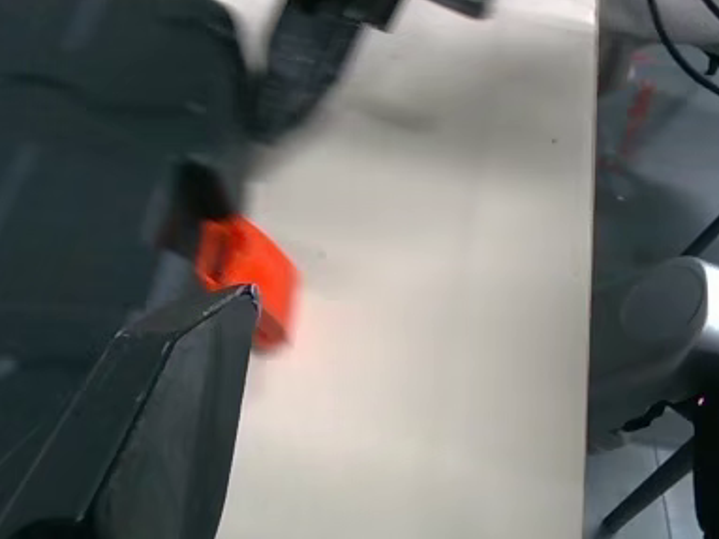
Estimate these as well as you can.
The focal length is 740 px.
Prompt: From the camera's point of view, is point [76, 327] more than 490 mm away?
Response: no

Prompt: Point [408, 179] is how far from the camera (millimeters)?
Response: 311 mm

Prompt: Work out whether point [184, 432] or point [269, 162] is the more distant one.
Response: point [269, 162]

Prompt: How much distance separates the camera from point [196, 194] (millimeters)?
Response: 246 mm

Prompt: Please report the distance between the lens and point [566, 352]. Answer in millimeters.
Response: 263 mm

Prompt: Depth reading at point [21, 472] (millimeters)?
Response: 66 mm

